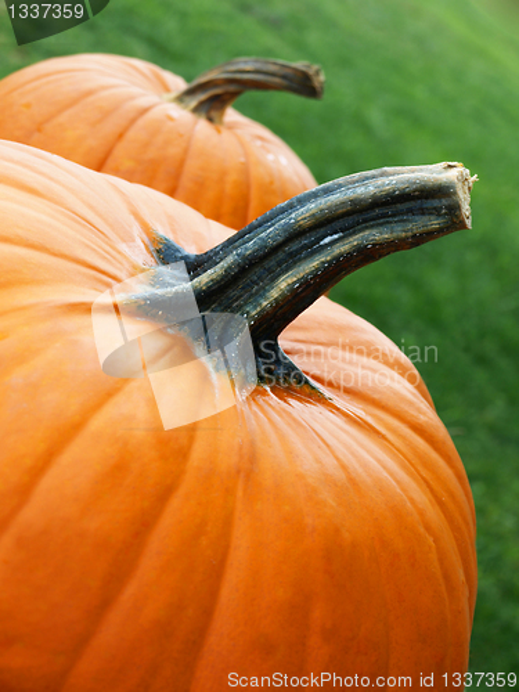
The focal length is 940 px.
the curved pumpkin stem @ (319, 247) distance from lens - 441 mm
